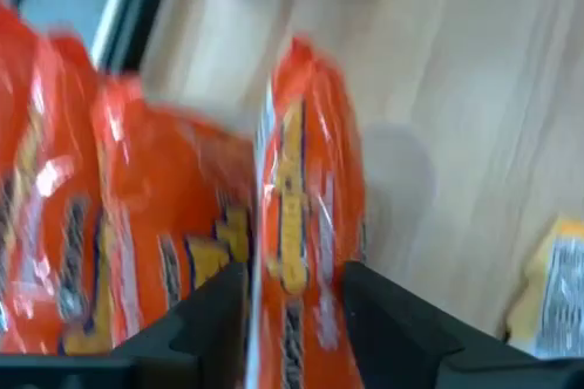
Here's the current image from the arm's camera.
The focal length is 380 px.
In the direction the gripper is pointing, how far off is the yellow Maruchan noodle packet? I need it in mm.
Approx. 44mm.

what's the in-plane offset to the yellow Maruchan noodle packet from the tool tip's line
I need it in mm.
125mm right, 41mm down.

